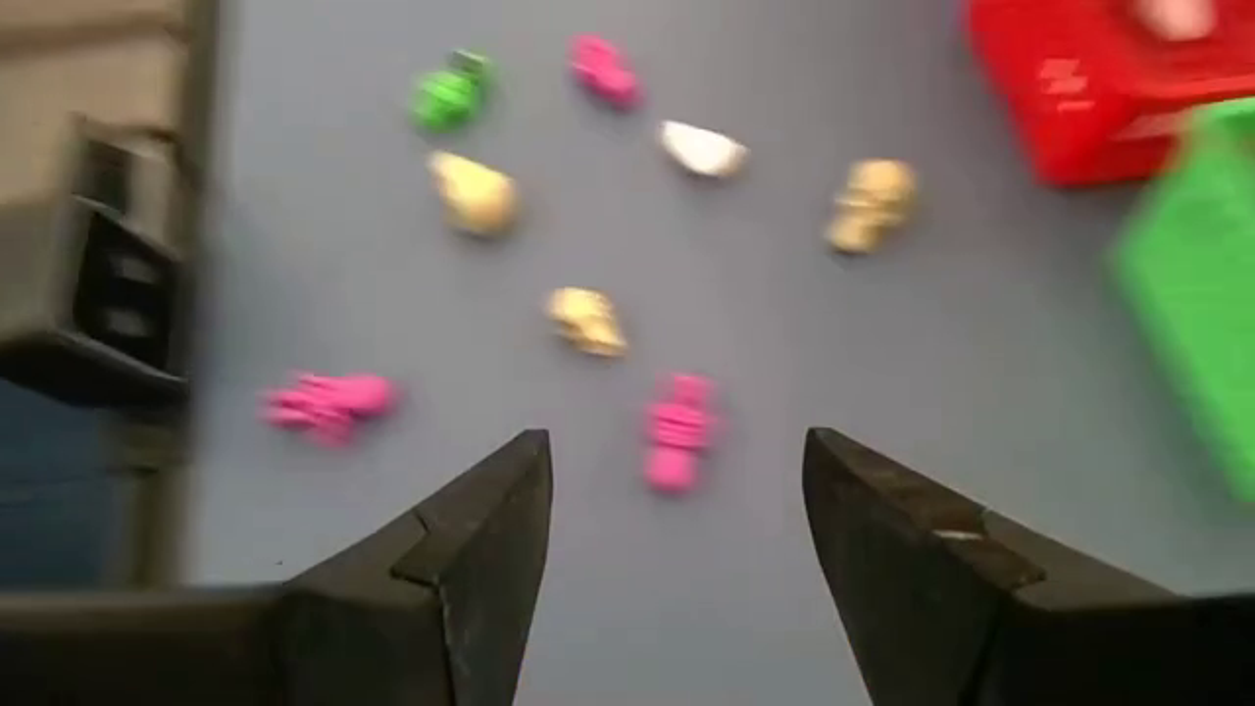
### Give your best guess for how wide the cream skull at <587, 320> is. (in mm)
Approximately 20 millimeters.

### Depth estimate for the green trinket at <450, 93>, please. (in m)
0.237 meters from the camera.

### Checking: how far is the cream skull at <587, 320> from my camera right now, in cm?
Somewhere near 19.8 centimeters.

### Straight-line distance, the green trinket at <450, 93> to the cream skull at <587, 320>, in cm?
My estimate is 11.0 centimeters.

